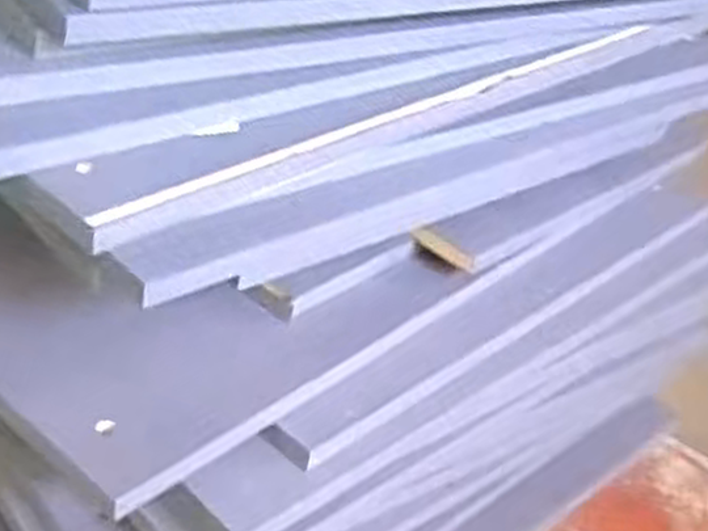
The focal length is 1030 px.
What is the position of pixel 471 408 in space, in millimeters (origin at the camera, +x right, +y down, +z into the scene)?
(94, 115, 832)

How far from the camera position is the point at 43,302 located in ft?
2.556

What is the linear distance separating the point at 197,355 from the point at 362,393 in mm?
172

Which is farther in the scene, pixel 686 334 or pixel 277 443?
pixel 686 334

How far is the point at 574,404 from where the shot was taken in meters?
0.951

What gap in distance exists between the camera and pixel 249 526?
62.4 centimetres

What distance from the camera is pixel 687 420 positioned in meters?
2.550

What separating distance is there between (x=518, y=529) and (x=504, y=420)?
5.33 inches

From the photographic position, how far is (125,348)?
80.4 centimetres

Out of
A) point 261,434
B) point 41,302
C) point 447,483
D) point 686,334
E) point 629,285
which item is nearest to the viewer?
point 261,434

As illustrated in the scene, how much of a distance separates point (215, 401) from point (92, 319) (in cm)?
11.7

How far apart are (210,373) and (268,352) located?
0.049 metres

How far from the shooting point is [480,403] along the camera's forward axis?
84.6 cm

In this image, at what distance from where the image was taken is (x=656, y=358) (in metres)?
1.027

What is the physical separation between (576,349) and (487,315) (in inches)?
5.78

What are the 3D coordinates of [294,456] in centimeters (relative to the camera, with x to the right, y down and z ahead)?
(-3.9, 12.3, 66.4)

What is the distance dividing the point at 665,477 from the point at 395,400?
46.7 centimetres

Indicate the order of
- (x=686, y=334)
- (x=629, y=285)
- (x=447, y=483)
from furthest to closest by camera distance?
(x=686, y=334) > (x=629, y=285) > (x=447, y=483)

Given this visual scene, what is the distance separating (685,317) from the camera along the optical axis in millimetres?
1025

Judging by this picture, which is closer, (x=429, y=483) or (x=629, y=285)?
(x=429, y=483)

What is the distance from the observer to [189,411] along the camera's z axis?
2.674 ft

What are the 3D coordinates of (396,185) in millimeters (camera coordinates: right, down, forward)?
(31, -59, 764)

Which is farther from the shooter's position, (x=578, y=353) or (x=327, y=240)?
(x=578, y=353)
